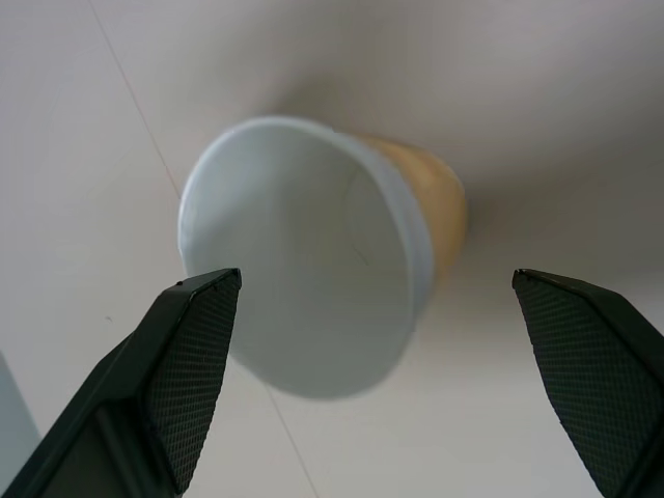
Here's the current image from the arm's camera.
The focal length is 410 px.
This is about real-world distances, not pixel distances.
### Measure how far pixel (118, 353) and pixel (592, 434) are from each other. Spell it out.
eight centimetres

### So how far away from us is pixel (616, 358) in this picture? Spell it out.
seven centimetres

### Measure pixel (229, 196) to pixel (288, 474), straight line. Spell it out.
twenty-four centimetres

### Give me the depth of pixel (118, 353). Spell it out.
six centimetres

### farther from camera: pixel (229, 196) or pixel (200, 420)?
pixel (229, 196)

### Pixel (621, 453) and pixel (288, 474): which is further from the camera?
pixel (288, 474)

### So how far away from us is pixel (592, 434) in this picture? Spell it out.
seven centimetres

